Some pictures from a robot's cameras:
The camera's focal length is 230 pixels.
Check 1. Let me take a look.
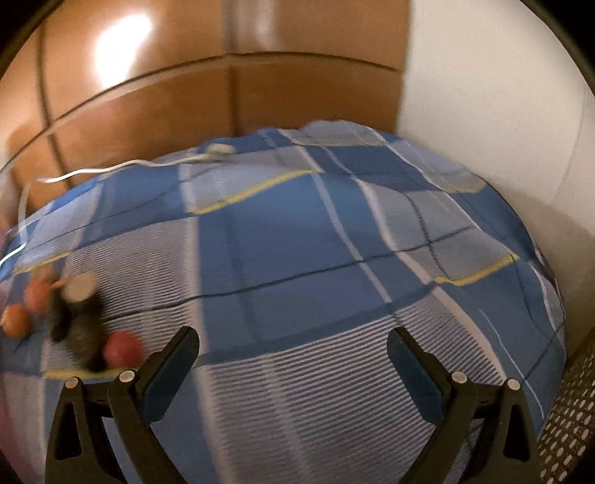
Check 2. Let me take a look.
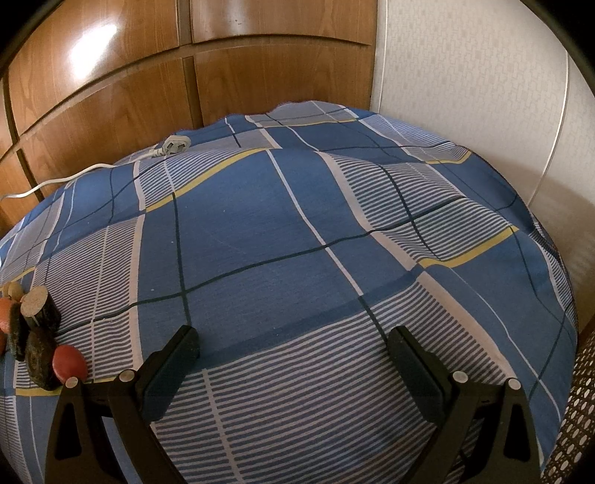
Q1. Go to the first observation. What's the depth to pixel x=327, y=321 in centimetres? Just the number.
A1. 13.9

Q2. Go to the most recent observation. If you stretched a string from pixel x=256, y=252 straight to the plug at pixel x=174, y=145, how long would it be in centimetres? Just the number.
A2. 20.3

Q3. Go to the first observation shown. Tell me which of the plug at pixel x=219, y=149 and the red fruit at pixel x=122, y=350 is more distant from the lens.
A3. plug

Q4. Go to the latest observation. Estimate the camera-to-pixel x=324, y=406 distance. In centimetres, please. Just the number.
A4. 8.3

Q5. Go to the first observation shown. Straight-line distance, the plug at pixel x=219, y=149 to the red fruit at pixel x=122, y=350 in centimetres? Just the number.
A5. 26.4

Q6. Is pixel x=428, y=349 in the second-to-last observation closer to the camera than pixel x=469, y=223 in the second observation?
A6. yep

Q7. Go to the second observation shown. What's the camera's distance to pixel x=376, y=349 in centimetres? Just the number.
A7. 10.1

